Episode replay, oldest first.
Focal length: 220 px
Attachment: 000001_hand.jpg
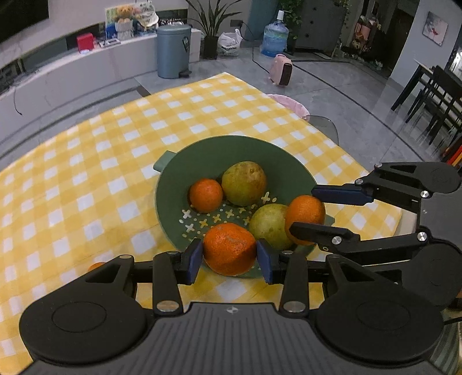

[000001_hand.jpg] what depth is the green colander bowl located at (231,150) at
0.300 m
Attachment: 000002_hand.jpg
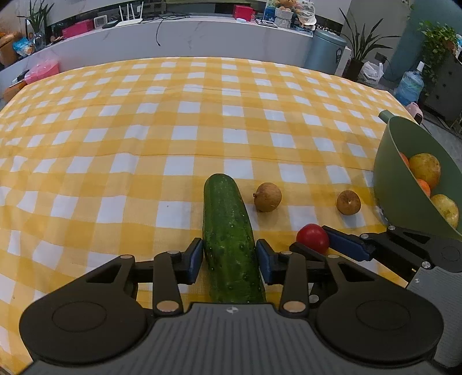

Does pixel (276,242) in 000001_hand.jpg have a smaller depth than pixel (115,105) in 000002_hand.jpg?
yes
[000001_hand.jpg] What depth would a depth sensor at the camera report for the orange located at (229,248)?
0.144 m
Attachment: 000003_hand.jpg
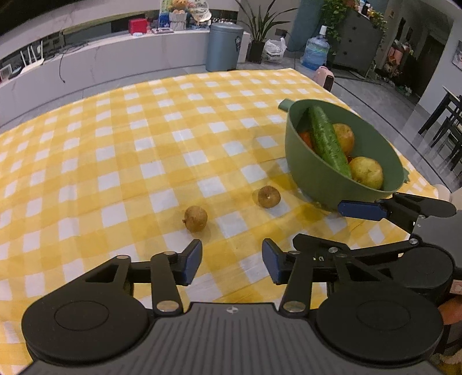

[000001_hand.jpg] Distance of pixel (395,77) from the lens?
2.857 m
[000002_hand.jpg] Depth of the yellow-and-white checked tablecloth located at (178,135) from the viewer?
0.249 m
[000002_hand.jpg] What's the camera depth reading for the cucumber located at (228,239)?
0.141 m
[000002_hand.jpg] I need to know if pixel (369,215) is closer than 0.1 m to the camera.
no
